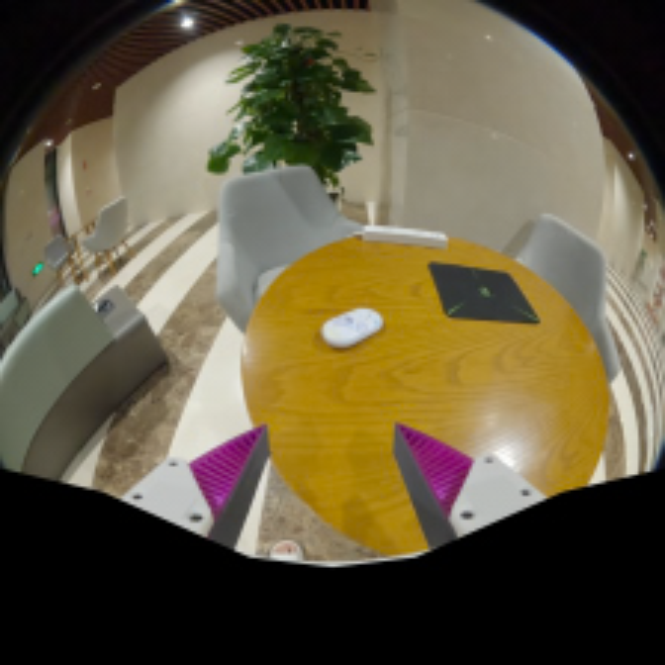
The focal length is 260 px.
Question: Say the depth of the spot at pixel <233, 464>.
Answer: 10.7 centimeters

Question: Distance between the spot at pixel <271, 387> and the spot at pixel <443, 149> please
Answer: 110.0 centimeters

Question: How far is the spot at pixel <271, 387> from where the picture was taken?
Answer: 34.7 centimeters

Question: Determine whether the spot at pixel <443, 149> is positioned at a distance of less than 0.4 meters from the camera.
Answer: No

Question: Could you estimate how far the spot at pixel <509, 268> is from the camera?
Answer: 59.4 centimeters

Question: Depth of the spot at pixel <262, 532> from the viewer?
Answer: 76.0 centimeters

